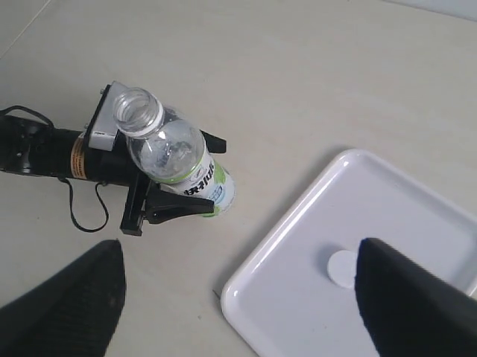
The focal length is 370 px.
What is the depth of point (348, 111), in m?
0.499
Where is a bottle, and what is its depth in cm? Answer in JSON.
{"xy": [168, 149], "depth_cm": 29.9}
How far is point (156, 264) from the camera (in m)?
0.484
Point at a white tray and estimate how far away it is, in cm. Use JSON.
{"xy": [282, 303], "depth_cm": 42.2}
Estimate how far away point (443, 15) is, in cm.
51.8
